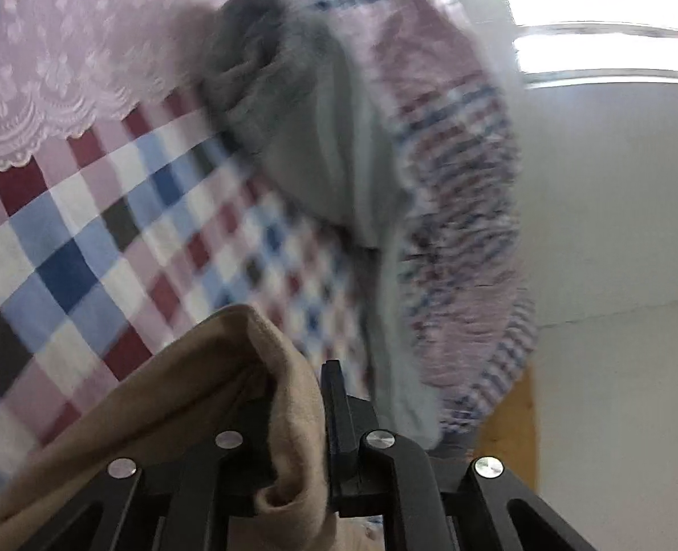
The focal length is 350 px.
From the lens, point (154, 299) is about 16.5 centimeters away.
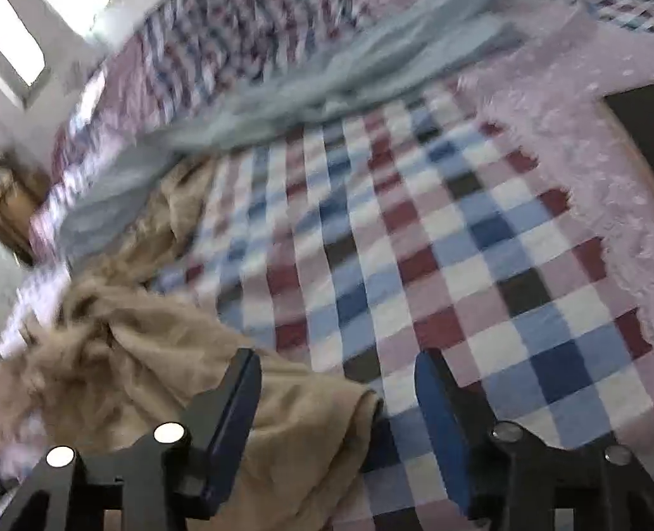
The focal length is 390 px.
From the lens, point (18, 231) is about 131.0 centimeters away.
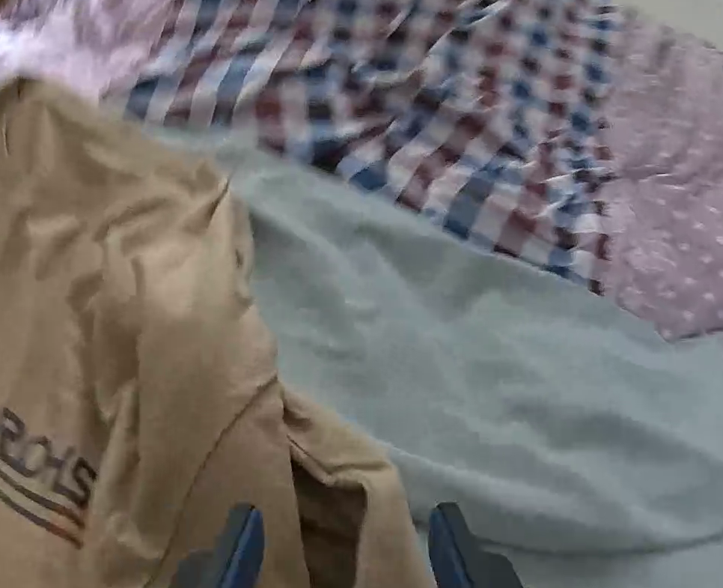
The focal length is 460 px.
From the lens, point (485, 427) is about 22.7 centimeters away.
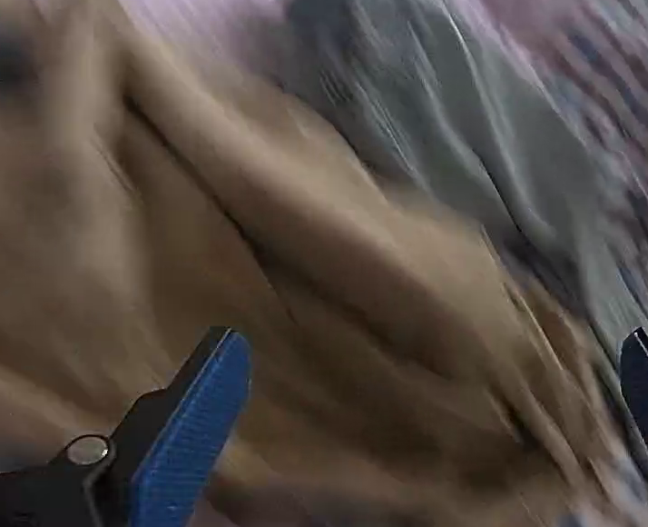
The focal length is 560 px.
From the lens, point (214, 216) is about 20.6 centimeters away.
